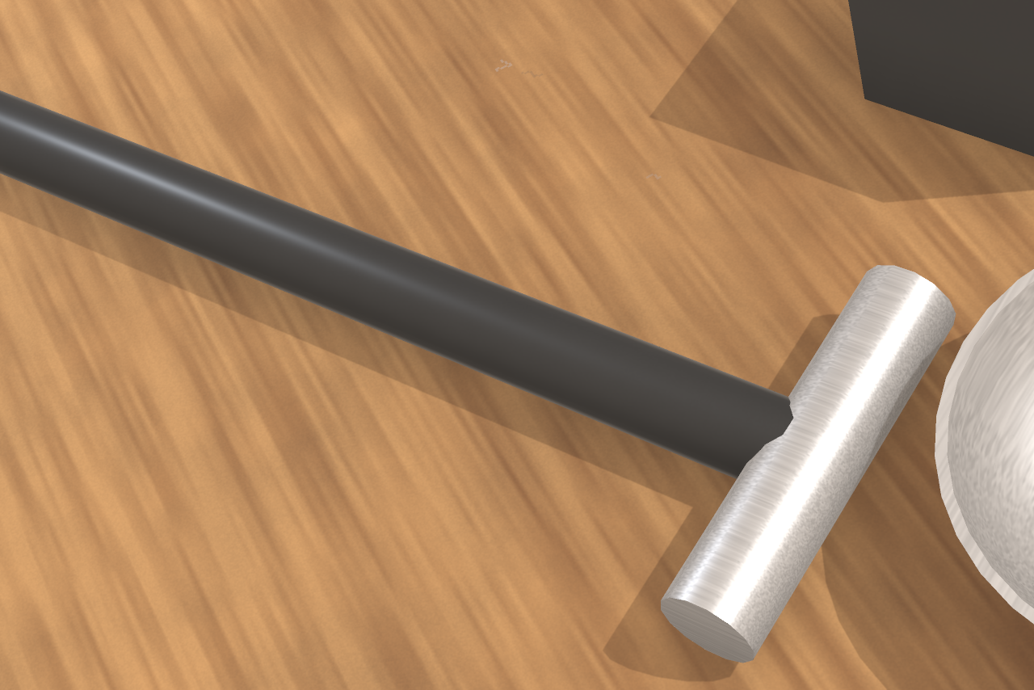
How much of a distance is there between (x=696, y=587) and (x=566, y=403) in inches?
3.05

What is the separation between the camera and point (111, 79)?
719mm

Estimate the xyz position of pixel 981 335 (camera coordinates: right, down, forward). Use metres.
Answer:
(0.116, -0.002, 0.537)

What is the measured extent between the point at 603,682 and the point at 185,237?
0.196 m

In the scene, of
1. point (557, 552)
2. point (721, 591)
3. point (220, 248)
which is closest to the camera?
point (721, 591)

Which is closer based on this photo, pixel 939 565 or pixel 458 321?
pixel 939 565

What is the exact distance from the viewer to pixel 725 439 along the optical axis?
55.4cm

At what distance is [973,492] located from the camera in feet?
1.724

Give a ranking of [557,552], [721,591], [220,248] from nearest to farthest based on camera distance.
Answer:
[721,591]
[557,552]
[220,248]

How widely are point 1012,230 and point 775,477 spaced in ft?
0.372

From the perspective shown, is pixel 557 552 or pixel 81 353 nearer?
pixel 557 552

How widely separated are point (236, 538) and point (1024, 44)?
25.3 cm

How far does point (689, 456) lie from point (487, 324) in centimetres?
6.8

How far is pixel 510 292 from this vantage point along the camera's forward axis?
1.965 feet

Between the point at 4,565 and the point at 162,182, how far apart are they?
12.4cm

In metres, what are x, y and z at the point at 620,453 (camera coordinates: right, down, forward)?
(0.028, 0.030, 0.586)

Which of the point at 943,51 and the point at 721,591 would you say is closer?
the point at 721,591

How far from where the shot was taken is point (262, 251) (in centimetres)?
63.0

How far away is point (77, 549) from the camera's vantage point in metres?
0.612

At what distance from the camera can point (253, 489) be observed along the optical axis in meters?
0.609

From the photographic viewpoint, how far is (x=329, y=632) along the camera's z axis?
22.68 inches

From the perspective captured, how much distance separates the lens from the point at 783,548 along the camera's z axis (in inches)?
20.95

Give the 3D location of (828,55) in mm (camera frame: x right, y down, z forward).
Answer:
(94, -87, 650)
